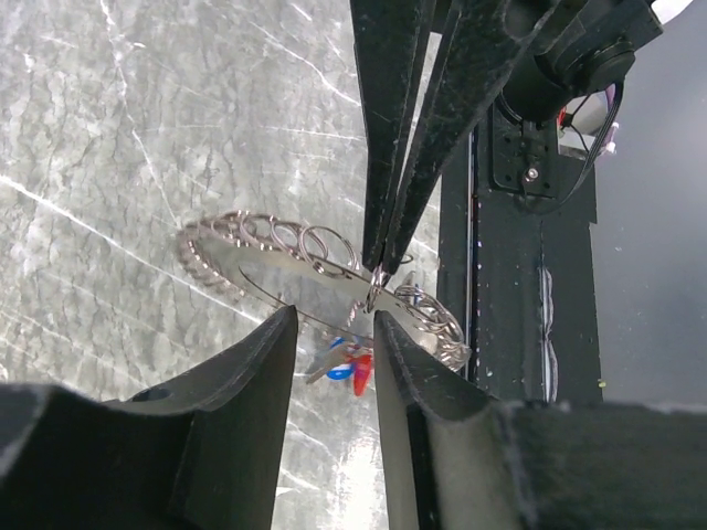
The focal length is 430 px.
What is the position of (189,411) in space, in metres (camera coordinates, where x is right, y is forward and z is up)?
(-0.023, 0.060, -0.020)

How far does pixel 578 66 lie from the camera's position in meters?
0.324

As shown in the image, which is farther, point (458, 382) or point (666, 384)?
point (666, 384)

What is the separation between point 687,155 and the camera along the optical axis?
460 millimetres

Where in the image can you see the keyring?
[238,237]

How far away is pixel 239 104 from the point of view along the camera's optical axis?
37.3 cm

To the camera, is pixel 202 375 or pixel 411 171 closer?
pixel 202 375

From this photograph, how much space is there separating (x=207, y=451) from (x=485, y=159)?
1.301 ft

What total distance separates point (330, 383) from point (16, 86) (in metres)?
0.340

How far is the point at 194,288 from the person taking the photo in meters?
0.326

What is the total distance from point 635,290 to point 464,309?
17.4cm

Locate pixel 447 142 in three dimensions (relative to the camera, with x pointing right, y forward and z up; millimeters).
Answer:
(23, 102, 30)

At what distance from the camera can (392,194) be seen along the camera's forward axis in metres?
0.116

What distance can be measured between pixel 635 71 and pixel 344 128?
1.146 feet

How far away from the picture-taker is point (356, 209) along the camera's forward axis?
1.214 ft

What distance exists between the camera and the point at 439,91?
95mm

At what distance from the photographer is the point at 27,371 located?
29.0 centimetres
